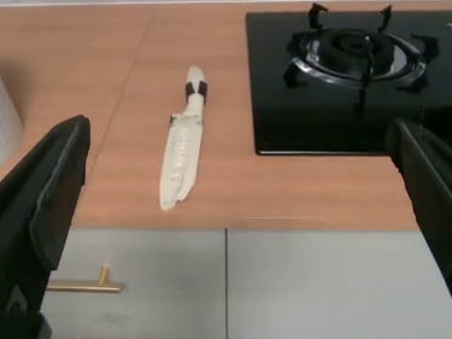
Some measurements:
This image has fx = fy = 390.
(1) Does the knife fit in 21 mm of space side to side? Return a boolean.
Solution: false
